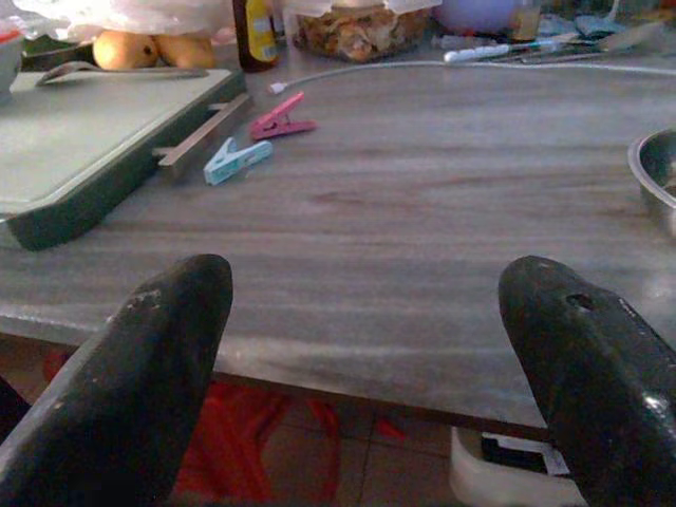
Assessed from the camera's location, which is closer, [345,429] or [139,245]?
[139,245]

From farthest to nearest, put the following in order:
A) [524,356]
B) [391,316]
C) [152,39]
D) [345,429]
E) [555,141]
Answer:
[345,429] → [152,39] → [555,141] → [391,316] → [524,356]

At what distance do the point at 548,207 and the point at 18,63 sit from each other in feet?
1.456

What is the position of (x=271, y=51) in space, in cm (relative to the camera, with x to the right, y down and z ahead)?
(-7.9, -22.8, 48.4)

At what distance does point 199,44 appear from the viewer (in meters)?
0.454

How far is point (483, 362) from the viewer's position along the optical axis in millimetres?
156

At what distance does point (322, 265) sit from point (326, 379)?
0.194 ft

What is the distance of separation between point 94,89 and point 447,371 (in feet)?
1.360

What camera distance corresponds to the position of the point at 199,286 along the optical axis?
83mm

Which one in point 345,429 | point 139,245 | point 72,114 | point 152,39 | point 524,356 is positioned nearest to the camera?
point 524,356

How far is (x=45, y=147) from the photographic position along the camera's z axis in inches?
11.64

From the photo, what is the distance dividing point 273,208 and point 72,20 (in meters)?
0.365

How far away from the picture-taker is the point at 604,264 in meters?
0.190

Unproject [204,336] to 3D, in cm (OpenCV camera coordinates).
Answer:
(-2.7, 1.6, 8.4)

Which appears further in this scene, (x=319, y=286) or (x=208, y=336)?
(x=319, y=286)

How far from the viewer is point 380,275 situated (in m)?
0.196

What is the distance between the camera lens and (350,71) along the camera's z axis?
45.6 centimetres

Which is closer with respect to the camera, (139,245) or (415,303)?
(415,303)

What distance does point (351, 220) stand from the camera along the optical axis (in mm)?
233

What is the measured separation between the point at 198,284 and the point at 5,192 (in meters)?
0.232

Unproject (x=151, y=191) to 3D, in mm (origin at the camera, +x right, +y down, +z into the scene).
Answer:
(-122, -40, 276)

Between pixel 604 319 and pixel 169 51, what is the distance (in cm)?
49.8

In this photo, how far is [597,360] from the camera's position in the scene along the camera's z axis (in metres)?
0.064
